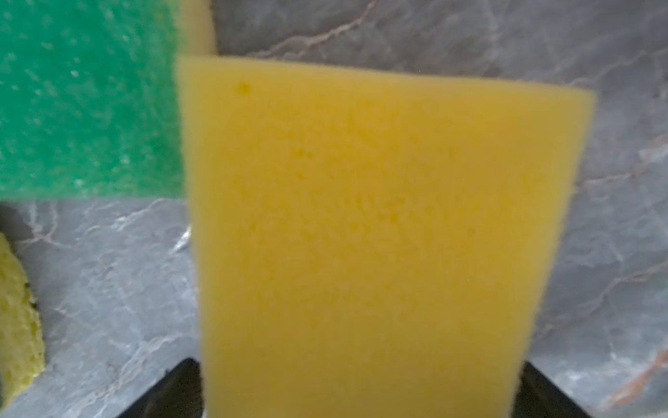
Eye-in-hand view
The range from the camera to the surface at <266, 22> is 76 mm.
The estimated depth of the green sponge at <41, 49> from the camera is 63 mm.
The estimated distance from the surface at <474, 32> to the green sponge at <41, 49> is 89 mm.
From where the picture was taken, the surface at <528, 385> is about 82 mm away.
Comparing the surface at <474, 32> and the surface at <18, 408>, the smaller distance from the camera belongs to the surface at <474, 32>.
